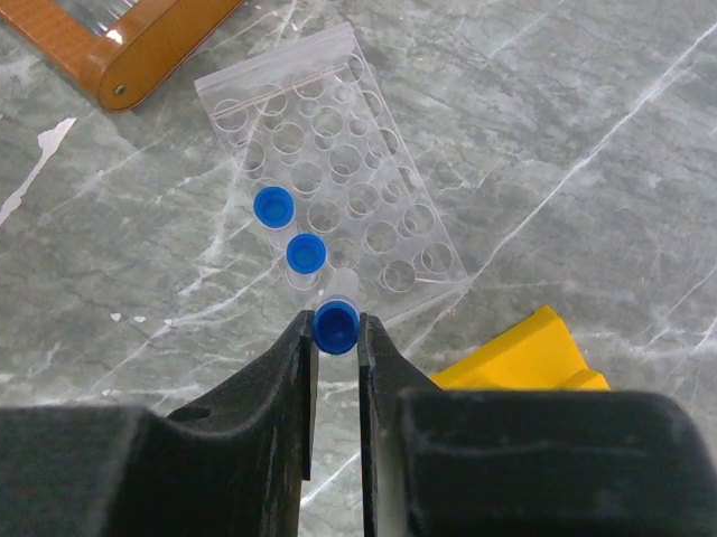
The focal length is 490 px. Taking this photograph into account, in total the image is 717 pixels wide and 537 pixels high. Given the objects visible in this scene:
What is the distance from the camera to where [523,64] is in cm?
26.6

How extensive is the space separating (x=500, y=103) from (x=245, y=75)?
135 millimetres

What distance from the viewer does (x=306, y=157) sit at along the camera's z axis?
0.808ft

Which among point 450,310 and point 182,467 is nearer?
point 182,467

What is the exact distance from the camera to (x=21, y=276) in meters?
0.23

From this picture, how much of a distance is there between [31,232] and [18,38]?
0.314 ft

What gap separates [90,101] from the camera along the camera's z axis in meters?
0.24

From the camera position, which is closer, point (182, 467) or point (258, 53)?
point (182, 467)

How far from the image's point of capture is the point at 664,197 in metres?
0.27

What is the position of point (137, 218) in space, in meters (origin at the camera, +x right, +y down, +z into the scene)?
(-0.107, -0.024, 0.235)

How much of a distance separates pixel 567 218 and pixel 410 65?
118mm

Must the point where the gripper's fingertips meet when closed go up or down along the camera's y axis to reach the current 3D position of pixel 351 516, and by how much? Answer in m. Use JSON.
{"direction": "down", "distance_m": 0.103}

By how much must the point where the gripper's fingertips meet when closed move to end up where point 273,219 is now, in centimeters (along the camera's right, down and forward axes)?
(-2.2, -3.4, 0.7)

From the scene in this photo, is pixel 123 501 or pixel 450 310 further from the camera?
pixel 450 310

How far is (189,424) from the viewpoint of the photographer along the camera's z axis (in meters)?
0.07

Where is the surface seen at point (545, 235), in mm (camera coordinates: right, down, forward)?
(100, -18, 260)

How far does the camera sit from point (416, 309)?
0.25 m

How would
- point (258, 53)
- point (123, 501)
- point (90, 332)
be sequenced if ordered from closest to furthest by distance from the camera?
point (123, 501) < point (90, 332) < point (258, 53)

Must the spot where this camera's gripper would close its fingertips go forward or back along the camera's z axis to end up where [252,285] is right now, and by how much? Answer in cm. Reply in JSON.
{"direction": "forward", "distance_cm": 9.0}

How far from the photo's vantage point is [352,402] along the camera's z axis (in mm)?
240

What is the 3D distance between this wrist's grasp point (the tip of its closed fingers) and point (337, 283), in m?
0.10

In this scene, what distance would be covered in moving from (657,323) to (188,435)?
0.936 feet

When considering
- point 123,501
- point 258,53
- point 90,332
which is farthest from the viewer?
point 258,53

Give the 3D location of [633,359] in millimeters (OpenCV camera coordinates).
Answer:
(149, 49, 261)

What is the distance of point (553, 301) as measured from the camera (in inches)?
10.15

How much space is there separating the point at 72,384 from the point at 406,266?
0.17 meters

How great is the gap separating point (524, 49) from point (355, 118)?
0.10 m
